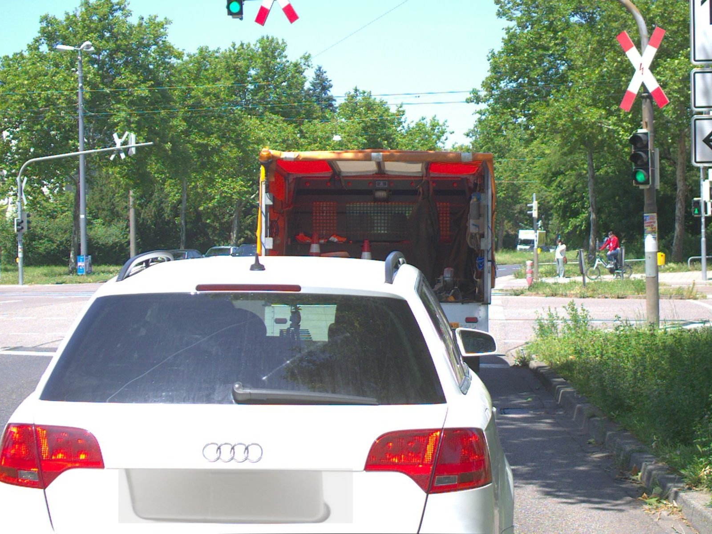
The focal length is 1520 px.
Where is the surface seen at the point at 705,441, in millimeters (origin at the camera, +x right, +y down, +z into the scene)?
(2265, 1123, 9892)

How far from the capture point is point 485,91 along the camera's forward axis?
7022cm

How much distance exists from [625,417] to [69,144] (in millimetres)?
66026

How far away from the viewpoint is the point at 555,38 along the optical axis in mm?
68149

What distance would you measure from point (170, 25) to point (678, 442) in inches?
2718

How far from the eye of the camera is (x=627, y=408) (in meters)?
11.7

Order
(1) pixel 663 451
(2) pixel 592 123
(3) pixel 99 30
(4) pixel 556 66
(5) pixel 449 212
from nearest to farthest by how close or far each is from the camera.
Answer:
1. (1) pixel 663 451
2. (5) pixel 449 212
3. (2) pixel 592 123
4. (4) pixel 556 66
5. (3) pixel 99 30

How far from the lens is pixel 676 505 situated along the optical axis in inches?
341

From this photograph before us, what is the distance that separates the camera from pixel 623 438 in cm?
1092

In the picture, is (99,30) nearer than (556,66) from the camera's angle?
No

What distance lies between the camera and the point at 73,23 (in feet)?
257

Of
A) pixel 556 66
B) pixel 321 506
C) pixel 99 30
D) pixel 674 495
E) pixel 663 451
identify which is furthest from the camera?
pixel 99 30

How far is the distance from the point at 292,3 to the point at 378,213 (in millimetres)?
9225

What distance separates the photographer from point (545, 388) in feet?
52.2

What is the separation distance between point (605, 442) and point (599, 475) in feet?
5.11

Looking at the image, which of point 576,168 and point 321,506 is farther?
point 576,168

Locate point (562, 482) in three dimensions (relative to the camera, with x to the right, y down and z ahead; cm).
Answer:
(131, 136, 970)

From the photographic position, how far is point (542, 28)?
71.7 m

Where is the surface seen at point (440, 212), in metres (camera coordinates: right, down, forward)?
(0.87, -0.56, 15.68)

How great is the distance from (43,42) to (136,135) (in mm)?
7684

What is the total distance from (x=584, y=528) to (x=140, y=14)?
6990 centimetres

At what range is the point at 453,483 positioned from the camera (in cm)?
444

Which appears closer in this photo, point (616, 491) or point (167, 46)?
point (616, 491)
